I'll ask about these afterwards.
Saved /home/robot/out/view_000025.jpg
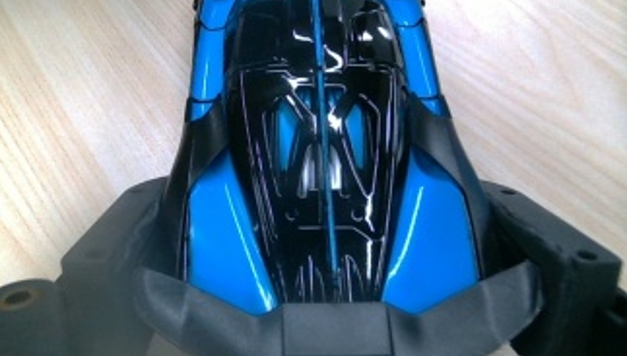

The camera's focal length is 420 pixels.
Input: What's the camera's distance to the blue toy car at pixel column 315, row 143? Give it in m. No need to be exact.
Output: 0.08 metres or so.
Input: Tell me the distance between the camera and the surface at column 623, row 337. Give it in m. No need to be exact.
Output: I'd say 0.06 metres.
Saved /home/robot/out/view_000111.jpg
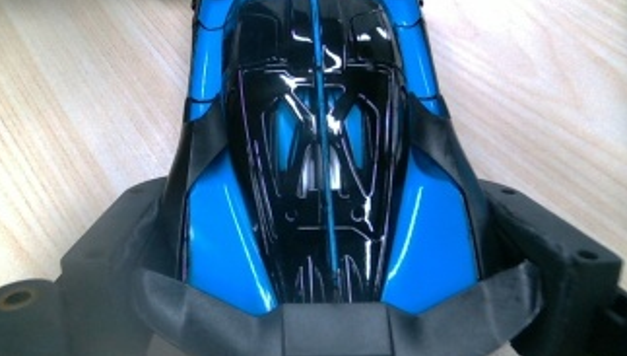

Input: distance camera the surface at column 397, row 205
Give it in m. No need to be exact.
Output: Depth: 0.07 metres.
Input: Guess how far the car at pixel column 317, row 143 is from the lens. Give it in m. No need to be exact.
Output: Roughly 0.07 metres from the viewpoint.
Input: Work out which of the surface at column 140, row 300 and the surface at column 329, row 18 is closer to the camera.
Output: The surface at column 140, row 300, it seems.
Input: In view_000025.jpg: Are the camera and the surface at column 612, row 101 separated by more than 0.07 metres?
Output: yep
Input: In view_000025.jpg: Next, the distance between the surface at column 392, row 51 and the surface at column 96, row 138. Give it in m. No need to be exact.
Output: It comes to 0.09 metres.
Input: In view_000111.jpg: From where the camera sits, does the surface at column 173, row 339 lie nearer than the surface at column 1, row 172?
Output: yep
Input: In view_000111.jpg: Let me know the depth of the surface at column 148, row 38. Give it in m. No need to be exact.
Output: Roughly 0.14 metres.
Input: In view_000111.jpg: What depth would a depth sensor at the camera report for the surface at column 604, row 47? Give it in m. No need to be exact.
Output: Roughly 0.15 metres.
